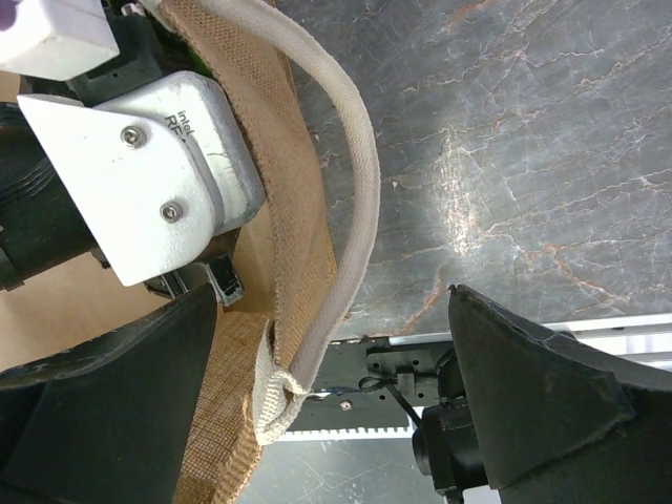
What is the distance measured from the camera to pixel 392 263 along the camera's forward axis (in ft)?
1.26

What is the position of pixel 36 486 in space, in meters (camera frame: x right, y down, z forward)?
(-0.048, 0.037, 0.065)

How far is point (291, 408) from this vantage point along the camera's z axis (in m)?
0.15

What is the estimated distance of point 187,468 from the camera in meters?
0.21

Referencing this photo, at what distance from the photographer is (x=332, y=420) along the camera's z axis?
17.96 inches

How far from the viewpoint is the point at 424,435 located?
0.30 m

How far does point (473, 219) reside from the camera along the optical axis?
1.175 feet

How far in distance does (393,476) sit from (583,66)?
449 mm

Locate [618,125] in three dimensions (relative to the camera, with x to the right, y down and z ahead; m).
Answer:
(0.219, -0.099, 0.314)

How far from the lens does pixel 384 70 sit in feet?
1.08

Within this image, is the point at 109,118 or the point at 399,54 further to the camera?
the point at 399,54

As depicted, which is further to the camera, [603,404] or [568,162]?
[568,162]

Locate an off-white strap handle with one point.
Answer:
[365,162]

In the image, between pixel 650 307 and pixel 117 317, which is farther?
pixel 650 307

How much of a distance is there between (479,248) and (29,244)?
32.4 centimetres

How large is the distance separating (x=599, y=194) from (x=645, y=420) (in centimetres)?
33.6

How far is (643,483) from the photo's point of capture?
2.38 inches
